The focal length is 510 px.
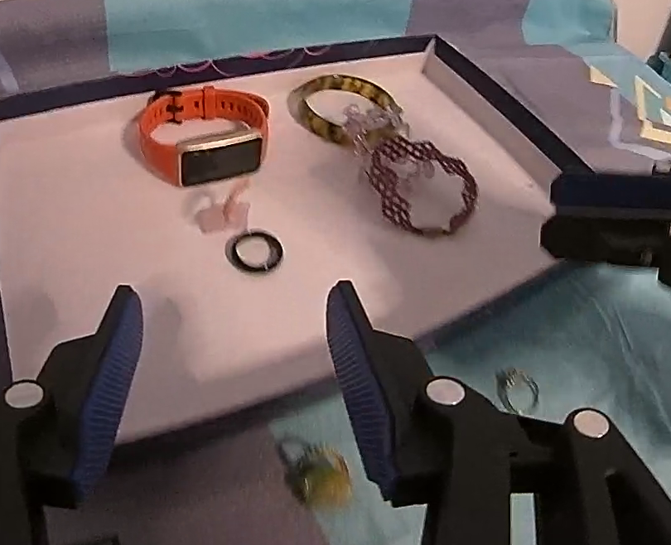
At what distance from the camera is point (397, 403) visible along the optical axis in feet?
0.286

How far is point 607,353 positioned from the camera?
0.746 feet

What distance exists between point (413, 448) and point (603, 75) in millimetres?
480

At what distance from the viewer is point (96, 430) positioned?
0.079 metres

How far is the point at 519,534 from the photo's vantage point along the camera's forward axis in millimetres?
169

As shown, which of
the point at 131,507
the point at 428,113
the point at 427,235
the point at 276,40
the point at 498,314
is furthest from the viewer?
the point at 276,40

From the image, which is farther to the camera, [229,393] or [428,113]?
[428,113]

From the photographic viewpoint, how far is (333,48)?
29.2 centimetres

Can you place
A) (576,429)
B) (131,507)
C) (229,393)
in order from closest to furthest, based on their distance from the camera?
(576,429) → (131,507) → (229,393)

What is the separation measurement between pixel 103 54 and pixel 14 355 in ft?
0.727

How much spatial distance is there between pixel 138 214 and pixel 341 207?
0.318ft

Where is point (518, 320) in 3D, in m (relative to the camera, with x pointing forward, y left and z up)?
(0.229, -0.086, -0.025)

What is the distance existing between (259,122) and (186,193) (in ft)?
0.181

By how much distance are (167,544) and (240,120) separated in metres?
0.215

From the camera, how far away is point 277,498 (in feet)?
0.531

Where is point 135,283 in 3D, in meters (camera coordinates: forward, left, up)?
(0.196, 0.080, -0.006)

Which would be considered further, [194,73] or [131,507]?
[194,73]

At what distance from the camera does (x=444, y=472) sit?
7.3cm

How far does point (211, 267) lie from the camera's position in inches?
8.28

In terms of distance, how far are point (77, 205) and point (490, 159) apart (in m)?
0.237

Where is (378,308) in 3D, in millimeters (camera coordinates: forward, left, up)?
(218, -19, -16)

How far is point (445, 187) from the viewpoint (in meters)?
0.275

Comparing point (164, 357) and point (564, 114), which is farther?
point (564, 114)
